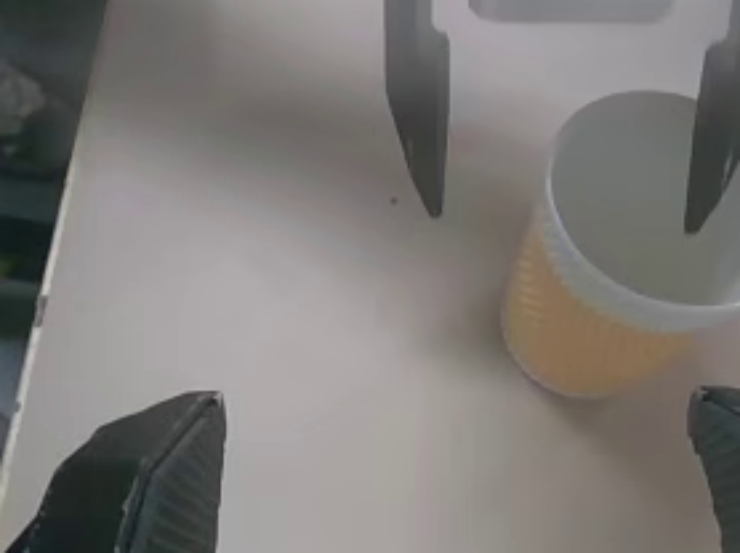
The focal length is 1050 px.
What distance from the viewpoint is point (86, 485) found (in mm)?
77

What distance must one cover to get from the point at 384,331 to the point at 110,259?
9.5 centimetres

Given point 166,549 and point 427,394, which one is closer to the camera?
point 166,549

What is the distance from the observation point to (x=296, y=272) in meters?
0.359

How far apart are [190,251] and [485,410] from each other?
4.43 inches

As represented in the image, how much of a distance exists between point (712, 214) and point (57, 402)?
204 mm

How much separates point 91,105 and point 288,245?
0.090 meters

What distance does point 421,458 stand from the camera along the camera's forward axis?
332mm

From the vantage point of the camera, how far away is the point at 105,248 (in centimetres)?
35.4

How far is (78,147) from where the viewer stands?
374 millimetres

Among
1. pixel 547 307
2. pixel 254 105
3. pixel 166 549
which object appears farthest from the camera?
pixel 254 105

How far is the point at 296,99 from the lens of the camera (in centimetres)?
39.4

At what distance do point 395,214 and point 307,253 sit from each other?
36 mm

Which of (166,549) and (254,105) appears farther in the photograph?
(254,105)

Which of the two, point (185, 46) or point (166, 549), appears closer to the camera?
point (166, 549)

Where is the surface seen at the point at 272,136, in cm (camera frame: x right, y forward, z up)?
(-3.5, 38.4, 5.0)

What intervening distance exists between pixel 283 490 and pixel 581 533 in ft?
0.310

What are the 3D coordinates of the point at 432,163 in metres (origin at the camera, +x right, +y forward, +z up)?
(0.018, 0.302, 0.032)

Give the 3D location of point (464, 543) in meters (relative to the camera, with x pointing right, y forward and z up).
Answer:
(0.029, 0.321, -0.082)

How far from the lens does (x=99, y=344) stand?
338mm

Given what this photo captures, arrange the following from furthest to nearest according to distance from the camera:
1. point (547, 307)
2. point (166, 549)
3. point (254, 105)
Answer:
point (254, 105) > point (547, 307) > point (166, 549)

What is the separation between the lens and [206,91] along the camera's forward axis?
0.390 meters

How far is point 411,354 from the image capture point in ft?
1.146
